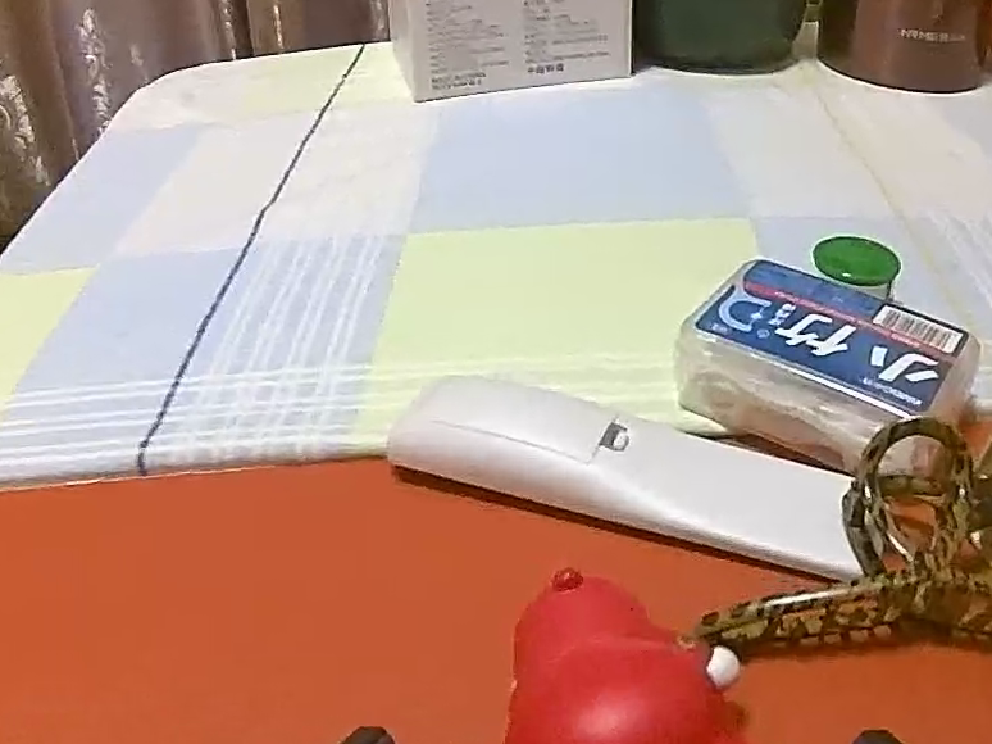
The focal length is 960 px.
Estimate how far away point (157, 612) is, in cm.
24.1
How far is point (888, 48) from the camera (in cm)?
52.3
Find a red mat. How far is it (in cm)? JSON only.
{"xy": [141, 620], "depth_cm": 23.9}
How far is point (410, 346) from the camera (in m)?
0.327
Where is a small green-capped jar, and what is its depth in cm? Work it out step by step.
Location: (851, 258)
Opposite edges: (813, 248), (899, 274)
Span in pixels = √((899 - 813)² + (274 - 248)²) = 90 px
Physical span ≈ 3.1 cm
Depth = focal length × physical span / span in pixels = 960 × 3.1 / 90 = 33.1 cm
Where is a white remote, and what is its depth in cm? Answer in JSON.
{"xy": [614, 476], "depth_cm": 26.3}
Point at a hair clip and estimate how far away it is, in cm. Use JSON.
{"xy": [923, 588], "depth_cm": 22.2}
